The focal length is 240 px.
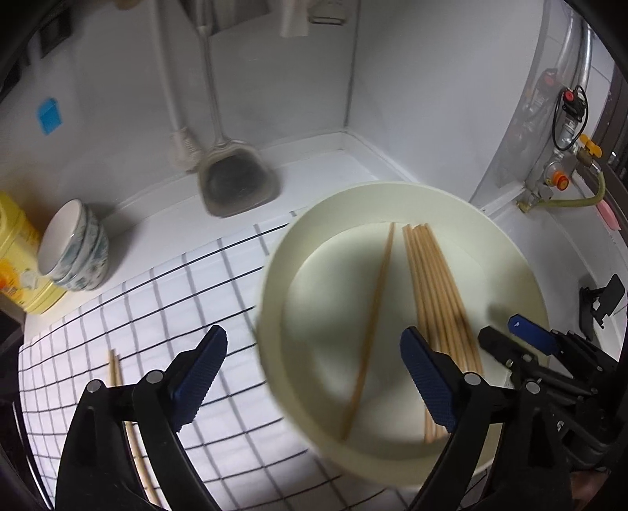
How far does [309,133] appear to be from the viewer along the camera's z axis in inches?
14.59

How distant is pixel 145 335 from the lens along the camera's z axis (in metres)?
0.21

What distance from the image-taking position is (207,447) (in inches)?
6.37

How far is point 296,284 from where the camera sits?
0.769ft

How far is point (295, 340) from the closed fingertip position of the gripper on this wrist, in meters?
0.08

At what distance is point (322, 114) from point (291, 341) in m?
0.35

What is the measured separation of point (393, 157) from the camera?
0.33 metres

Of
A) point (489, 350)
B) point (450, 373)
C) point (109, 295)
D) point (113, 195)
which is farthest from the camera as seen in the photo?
point (113, 195)

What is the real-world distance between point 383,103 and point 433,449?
0.43 m

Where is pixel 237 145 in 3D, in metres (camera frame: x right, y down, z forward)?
(-0.094, -0.143, 0.260)

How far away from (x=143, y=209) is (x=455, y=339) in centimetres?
44.9

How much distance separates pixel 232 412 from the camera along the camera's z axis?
0.607ft

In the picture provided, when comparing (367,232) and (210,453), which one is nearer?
(210,453)

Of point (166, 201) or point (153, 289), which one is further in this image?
point (166, 201)

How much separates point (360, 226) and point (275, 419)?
0.738ft

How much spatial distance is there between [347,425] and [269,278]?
5.47 inches

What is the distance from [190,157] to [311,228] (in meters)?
0.21

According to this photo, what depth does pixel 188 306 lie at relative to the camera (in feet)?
0.78

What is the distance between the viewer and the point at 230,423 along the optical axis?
0.586 feet

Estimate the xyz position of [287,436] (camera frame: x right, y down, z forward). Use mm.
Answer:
(-24, 157, 177)

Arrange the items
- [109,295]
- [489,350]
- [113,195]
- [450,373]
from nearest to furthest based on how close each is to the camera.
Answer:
[450,373] → [489,350] → [109,295] → [113,195]

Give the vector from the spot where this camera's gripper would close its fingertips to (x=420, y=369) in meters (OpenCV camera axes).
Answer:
(0.044, 0.009, -0.046)

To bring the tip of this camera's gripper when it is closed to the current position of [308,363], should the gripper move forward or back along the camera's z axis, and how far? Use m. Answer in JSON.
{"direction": "forward", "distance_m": 0.064}

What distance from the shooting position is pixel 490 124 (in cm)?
16.9

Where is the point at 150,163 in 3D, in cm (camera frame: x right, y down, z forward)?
(-23.4, -14.2, 26.4)

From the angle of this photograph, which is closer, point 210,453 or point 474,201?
point 210,453

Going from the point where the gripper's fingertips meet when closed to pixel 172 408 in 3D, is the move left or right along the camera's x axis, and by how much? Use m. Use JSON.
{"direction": "left", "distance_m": 0.047}
